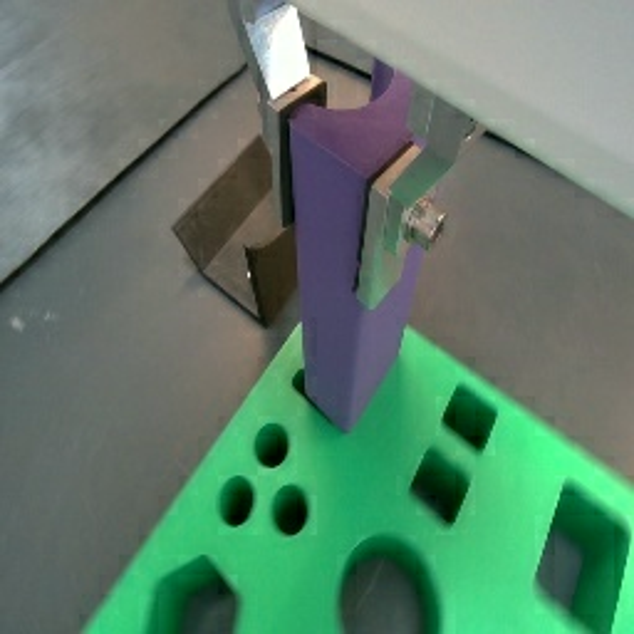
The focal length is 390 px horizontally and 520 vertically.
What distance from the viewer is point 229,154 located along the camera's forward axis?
44.3cm

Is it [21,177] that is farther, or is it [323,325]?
[21,177]

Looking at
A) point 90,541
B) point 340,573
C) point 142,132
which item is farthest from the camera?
point 142,132

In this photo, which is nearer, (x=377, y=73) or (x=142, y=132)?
(x=377, y=73)

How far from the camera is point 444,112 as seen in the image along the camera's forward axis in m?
0.09

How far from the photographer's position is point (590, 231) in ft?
1.19

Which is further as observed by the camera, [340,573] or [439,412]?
[439,412]

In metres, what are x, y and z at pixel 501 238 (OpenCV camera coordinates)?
(0.181, -0.057, 0.364)

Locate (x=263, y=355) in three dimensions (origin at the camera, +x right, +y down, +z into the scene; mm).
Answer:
(-38, 22, 324)

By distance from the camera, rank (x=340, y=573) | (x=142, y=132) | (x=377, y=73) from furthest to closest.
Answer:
(x=142, y=132), (x=340, y=573), (x=377, y=73)

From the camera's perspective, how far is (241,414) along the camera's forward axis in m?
0.25

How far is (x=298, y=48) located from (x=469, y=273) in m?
0.27

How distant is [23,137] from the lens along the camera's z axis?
0.38m

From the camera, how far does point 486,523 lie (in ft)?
0.69

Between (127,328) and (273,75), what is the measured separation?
0.28m

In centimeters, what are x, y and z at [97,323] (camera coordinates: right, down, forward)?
(-19.2, 0.2, 34.9)

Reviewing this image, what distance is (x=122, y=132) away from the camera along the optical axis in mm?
437

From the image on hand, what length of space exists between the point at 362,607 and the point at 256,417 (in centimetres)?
11.1

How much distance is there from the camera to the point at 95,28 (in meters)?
0.41

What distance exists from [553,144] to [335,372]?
144 mm

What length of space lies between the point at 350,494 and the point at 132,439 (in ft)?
0.58

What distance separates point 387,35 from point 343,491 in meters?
0.19

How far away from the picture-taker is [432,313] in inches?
13.09
